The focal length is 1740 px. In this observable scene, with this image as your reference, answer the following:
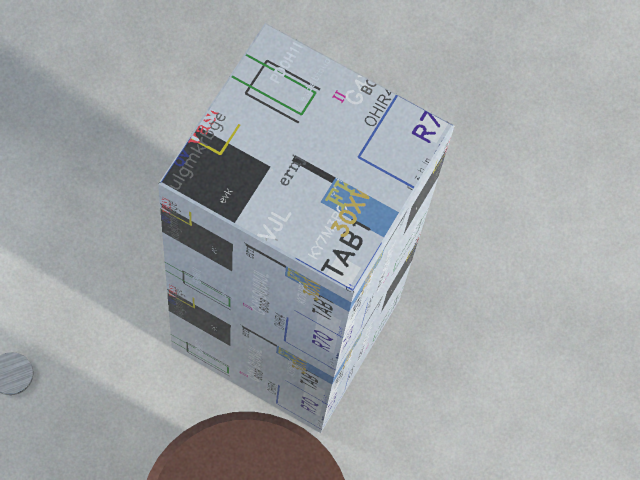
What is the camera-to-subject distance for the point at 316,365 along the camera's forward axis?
0.644 metres

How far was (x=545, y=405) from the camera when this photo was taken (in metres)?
0.737

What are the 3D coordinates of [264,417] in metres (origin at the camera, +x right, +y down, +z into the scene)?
(-0.020, 0.063, 0.617)

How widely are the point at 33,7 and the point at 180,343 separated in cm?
17.7

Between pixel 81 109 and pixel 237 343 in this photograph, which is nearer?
pixel 237 343

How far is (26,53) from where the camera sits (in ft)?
2.557

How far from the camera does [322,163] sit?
1.860ft

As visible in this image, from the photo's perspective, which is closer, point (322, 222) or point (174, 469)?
point (322, 222)

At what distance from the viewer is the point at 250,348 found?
2.204 ft

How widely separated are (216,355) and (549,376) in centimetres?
14.4

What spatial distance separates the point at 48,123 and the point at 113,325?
0.322 ft

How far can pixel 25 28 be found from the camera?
78.4 cm

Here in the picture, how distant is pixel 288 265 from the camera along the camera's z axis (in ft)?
1.848

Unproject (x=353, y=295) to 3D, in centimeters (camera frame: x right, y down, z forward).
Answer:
(1.1, 1.8, 55.6)

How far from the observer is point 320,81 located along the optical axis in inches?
22.72

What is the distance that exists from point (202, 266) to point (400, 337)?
15.4cm

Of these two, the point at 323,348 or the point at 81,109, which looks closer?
the point at 323,348
